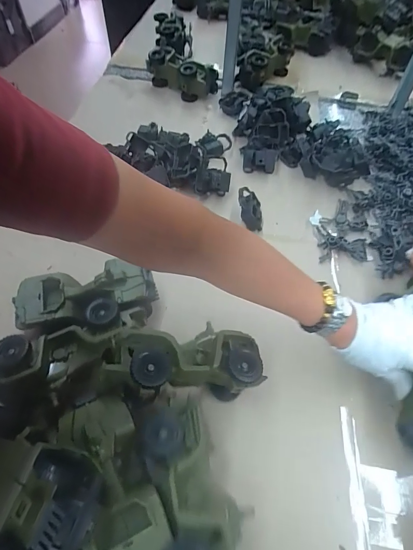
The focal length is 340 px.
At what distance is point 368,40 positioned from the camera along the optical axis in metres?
1.030

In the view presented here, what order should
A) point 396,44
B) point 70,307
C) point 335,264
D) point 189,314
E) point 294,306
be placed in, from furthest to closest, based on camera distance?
point 396,44
point 335,264
point 189,314
point 70,307
point 294,306

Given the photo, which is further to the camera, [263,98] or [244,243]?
[263,98]

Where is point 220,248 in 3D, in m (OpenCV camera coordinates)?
(0.013, -0.024, 0.312)

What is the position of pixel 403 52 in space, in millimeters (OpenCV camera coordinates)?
(546, -619, 947)

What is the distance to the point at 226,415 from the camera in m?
0.441

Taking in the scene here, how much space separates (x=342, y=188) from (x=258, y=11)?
0.698m

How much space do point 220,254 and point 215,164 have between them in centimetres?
41.6

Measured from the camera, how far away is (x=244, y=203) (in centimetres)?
60.5

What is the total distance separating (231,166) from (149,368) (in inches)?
21.12

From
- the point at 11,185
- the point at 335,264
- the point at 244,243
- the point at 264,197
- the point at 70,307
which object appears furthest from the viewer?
the point at 264,197

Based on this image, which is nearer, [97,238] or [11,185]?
[11,185]

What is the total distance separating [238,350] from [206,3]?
3.509ft

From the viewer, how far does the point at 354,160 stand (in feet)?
2.385

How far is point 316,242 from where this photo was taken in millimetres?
622

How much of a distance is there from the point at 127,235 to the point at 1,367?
25.2cm

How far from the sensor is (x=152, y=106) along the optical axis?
870 millimetres

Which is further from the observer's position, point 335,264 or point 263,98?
point 263,98

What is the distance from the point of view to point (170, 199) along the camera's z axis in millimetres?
279

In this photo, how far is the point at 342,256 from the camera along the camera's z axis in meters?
0.609

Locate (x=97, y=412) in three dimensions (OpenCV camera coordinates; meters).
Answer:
(-0.121, 0.154, 0.381)

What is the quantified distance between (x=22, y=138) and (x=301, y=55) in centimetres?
108.2

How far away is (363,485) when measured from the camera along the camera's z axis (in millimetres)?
405
